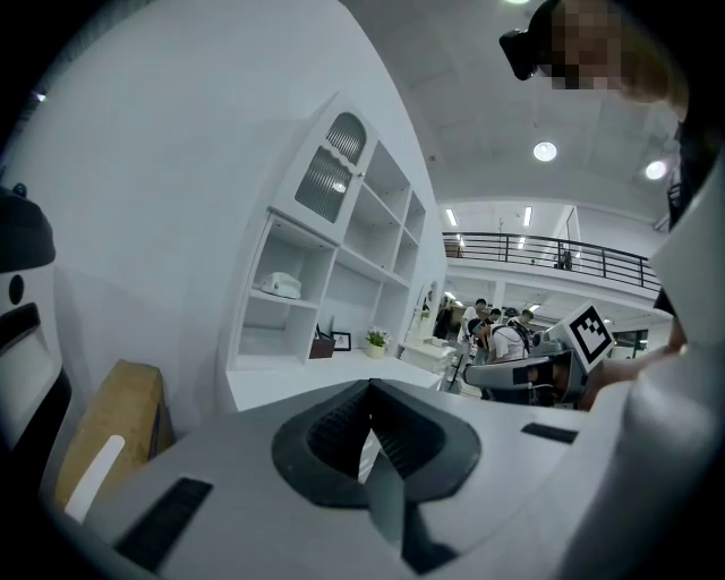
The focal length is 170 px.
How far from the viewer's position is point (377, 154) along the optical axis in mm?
800

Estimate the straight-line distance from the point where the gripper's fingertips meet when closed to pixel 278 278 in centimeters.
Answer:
51.7

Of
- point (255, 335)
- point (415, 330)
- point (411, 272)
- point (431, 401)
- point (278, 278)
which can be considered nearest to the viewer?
point (431, 401)

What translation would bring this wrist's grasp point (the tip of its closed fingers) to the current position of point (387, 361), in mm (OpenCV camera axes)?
(143, 391, 910)

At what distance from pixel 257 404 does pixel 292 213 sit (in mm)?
543

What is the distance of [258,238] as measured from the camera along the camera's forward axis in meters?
0.439

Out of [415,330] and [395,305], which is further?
[415,330]

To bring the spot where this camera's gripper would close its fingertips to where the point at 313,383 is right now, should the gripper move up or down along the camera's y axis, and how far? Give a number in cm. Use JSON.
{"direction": "down", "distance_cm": 26.4}

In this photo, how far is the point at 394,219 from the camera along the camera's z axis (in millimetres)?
929

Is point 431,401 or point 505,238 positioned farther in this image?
point 505,238

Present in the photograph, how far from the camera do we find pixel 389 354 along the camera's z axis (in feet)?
3.837

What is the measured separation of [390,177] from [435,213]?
1.332 m

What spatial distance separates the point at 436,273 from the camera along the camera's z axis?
2247 mm

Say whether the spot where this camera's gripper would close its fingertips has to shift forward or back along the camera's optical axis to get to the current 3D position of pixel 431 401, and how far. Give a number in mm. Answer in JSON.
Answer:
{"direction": "back", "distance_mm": 33}

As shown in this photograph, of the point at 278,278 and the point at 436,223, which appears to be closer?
the point at 278,278

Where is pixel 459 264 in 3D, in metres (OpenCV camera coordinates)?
(2.599, -0.727, 4.279)

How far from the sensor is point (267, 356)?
0.590 meters

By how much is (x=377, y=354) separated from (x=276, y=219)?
903 mm

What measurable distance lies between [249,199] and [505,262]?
16.375 ft

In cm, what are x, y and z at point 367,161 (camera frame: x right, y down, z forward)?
(1.7, -59.1, 66.8)

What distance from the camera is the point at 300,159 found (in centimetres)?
45.8

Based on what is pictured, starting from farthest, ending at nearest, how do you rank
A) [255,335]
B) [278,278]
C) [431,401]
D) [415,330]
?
[415,330] → [255,335] → [278,278] → [431,401]

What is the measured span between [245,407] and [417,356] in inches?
63.38

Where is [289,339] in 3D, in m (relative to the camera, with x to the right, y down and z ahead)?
(-0.333, 0.216, 0.715)

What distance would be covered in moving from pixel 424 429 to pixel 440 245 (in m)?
2.531

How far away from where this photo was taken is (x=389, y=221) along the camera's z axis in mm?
968

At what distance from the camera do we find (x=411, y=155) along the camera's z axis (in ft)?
4.654
